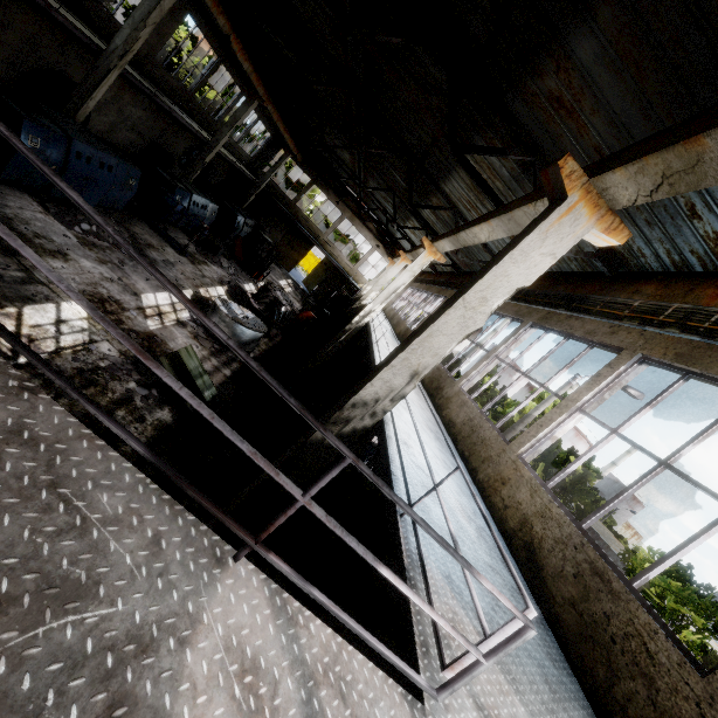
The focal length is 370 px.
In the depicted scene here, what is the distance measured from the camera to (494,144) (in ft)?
29.5

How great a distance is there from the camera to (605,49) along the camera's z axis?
499 centimetres

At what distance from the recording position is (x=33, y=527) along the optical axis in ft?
3.53

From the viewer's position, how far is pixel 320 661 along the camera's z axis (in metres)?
1.50

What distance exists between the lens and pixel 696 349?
211 inches

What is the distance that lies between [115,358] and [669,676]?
9.89 m

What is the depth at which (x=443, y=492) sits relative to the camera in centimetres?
478

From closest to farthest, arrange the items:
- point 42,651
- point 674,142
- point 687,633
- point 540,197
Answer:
point 42,651 < point 674,142 < point 540,197 < point 687,633

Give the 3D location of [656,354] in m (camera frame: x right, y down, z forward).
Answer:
(4.68, -0.07, 5.86)

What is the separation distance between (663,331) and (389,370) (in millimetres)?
4731

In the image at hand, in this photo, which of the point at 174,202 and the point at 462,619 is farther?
the point at 174,202

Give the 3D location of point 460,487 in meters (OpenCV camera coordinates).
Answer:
(1.56, 1.97, 5.78)

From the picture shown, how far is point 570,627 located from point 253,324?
1196 cm

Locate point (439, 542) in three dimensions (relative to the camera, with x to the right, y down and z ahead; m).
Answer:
(0.32, 0.73, 1.49)

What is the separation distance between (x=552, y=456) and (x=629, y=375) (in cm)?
2344

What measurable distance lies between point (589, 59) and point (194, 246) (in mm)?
18051

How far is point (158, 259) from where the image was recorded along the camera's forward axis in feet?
46.7

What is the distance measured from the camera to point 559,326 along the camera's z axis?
8779 mm

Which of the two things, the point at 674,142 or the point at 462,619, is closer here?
the point at 462,619

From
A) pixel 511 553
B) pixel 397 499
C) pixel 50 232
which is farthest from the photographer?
pixel 50 232

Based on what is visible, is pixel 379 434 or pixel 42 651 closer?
pixel 42 651

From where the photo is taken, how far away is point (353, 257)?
194 feet

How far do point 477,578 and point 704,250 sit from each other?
24.5ft
